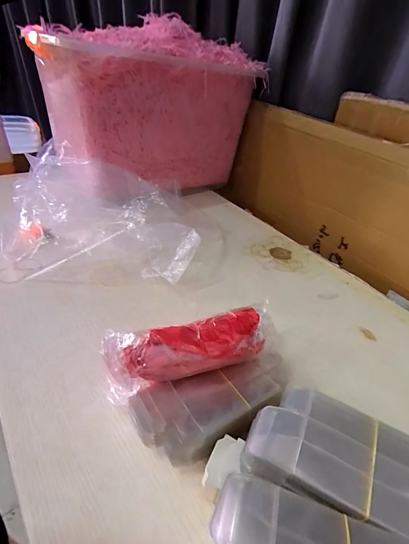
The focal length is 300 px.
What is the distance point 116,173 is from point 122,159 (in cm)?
5.8

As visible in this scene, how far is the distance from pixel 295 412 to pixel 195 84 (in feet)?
2.570

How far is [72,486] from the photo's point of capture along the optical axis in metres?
0.327

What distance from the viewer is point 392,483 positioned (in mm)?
271

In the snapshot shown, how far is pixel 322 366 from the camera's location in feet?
1.604

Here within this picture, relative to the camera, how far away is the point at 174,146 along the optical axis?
2.759ft

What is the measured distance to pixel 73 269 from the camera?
1.909ft

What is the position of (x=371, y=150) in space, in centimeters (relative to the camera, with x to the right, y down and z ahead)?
(38.4, -28.1, 68.4)

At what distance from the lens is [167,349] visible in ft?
1.140

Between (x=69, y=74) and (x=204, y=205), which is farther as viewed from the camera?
(x=204, y=205)

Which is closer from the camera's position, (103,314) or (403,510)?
(403,510)

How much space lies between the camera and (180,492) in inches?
12.82

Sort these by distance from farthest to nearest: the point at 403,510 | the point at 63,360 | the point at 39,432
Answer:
the point at 63,360
the point at 39,432
the point at 403,510

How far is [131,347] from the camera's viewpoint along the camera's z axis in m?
0.341

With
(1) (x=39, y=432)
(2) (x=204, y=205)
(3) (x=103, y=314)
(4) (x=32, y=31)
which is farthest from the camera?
(2) (x=204, y=205)

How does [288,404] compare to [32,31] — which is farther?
[32,31]

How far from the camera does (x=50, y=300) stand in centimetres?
53.1

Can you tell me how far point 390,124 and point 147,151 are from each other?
57.6 centimetres

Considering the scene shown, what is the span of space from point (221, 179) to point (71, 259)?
0.597 metres

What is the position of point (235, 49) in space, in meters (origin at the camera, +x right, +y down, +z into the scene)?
(0.089, -0.628, 0.837)

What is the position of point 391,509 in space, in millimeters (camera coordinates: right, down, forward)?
(163, 207, 259)

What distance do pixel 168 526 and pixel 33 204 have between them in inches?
25.56

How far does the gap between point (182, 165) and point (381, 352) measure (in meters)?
0.712
